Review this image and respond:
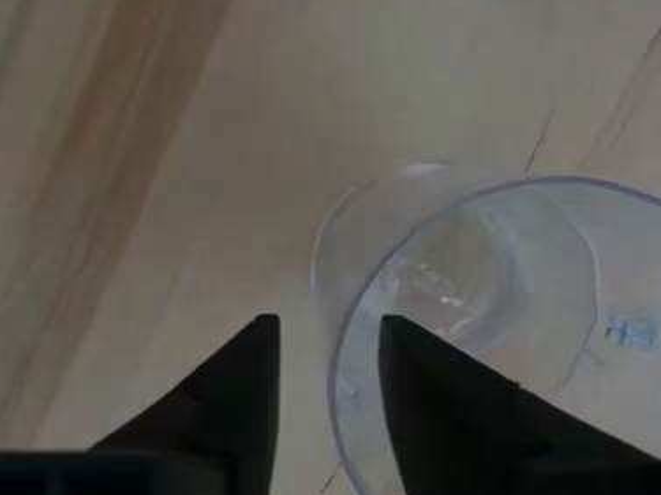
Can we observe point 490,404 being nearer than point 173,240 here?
Yes

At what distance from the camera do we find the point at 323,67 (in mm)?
161

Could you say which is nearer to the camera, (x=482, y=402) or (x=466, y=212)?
(x=482, y=402)

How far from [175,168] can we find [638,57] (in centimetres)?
13.8

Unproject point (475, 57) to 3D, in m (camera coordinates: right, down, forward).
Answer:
(0.041, -0.054, 0.165)

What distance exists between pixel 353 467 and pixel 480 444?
125 millimetres

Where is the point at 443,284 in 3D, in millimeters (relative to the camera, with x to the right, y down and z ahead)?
(33, 11, 172)

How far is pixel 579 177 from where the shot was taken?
0.176 m

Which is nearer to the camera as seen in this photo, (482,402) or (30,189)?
(482,402)

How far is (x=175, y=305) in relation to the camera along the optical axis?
167 millimetres

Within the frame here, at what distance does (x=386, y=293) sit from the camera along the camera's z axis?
0.561 ft

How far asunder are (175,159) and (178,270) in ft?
0.106

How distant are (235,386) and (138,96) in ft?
0.358

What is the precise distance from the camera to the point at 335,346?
0.570ft

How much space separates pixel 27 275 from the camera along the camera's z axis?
0.160 m

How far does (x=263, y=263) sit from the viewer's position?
168 millimetres

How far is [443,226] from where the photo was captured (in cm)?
17.3

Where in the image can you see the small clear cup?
[545,332]
